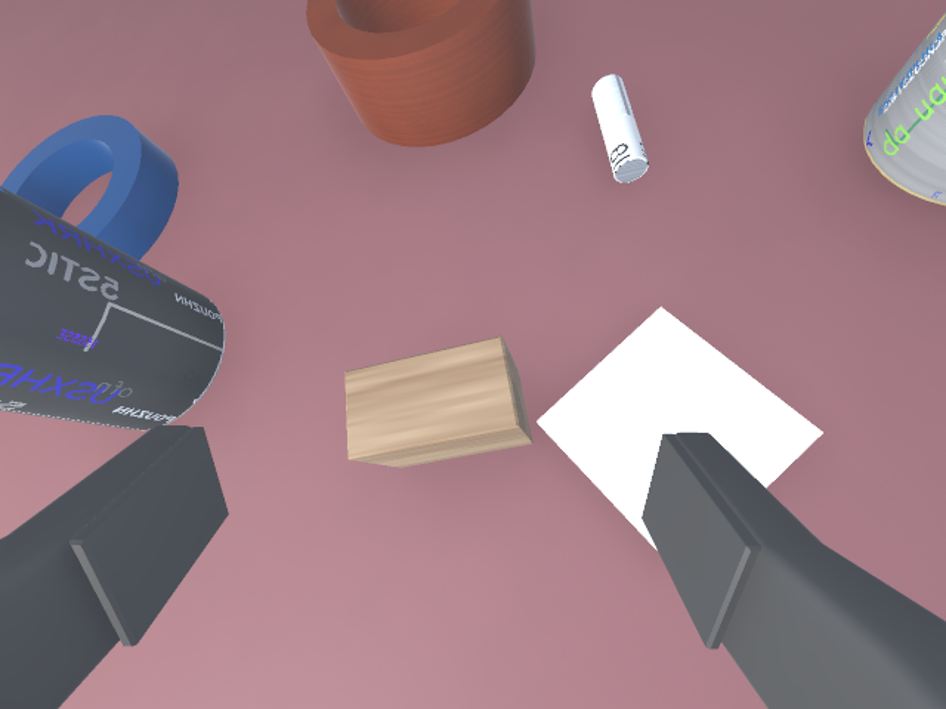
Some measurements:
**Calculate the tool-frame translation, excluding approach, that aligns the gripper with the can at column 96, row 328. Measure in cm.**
12.7 to the left, 0.9 up

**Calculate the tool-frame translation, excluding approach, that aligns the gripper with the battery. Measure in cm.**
7.3 to the right, 7.8 up

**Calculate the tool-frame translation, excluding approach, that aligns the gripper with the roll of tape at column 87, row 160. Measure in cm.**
24.1 to the left, 6.8 up

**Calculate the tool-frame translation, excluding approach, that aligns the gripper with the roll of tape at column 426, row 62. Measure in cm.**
1.1 to the left, 10.4 up

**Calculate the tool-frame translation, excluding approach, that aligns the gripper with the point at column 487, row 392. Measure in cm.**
1.3 to the right, 0.1 up

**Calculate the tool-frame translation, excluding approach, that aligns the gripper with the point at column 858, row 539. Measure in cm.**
12.6 to the right, 4.2 down

